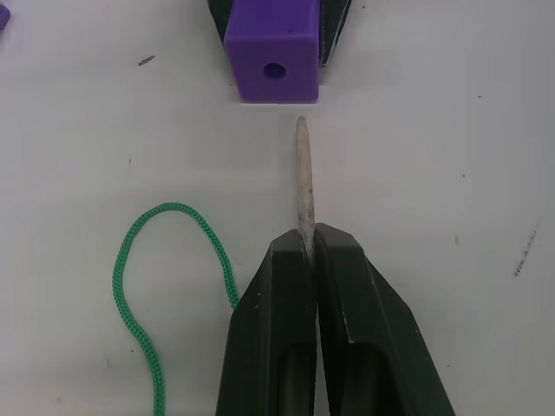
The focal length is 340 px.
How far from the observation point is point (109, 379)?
0.10 meters

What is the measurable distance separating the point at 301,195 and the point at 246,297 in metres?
0.04

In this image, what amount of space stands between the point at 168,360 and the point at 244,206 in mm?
51

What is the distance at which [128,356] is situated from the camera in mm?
100

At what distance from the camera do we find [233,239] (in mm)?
108

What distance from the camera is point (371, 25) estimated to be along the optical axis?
135 millimetres

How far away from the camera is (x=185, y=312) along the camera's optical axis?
4.06 inches

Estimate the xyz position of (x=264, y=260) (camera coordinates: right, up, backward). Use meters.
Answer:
(-0.002, -0.012, -0.078)

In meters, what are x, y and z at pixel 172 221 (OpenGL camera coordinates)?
(-0.034, -0.005, -0.114)

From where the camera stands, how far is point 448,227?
104mm

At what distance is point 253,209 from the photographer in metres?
0.11

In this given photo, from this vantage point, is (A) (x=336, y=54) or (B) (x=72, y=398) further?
(A) (x=336, y=54)

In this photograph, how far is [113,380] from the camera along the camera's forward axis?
0.10 m

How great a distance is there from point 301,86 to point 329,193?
0.04 metres

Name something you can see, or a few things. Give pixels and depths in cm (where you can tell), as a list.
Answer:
- lace [119,276]
- purple block [271,57]: 10.7 cm

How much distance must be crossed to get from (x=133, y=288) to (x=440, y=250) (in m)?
0.10
